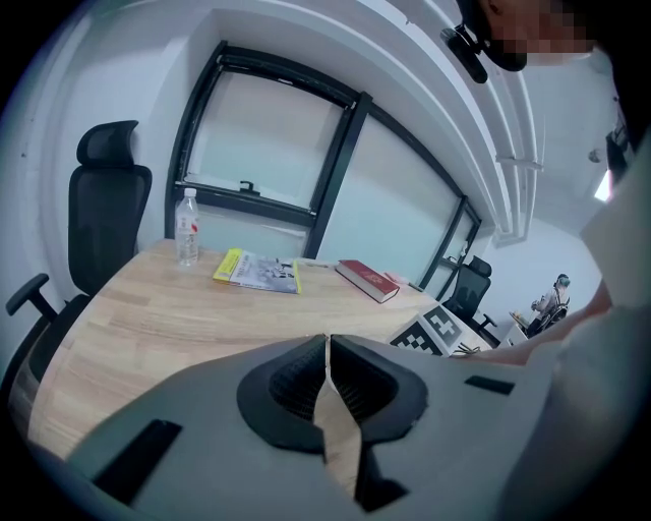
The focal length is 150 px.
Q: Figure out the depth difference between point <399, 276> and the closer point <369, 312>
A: About 19.1 in
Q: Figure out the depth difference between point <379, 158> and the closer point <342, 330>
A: About 24.5 in
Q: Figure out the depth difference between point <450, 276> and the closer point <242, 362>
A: About 88.7 in
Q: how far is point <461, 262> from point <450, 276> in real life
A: About 12.8 in
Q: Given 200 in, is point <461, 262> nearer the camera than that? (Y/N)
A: Y
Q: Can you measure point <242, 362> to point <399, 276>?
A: About 42.2 in
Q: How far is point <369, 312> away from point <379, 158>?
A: About 43.9 in
